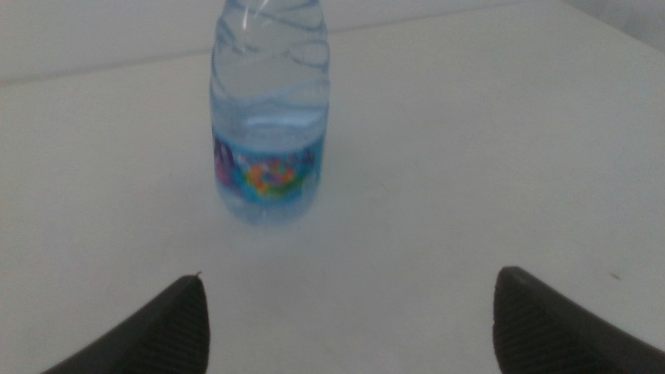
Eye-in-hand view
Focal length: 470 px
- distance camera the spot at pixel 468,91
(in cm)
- Around 44.0 centimetres
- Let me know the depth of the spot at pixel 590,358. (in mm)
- Around 79 millimetres
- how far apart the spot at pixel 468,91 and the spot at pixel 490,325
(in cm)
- Around 24.9 centimetres
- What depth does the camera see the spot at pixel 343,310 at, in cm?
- Around 25.3 centimetres
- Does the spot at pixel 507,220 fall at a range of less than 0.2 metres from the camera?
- No
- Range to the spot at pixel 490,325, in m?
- Around 0.257 metres
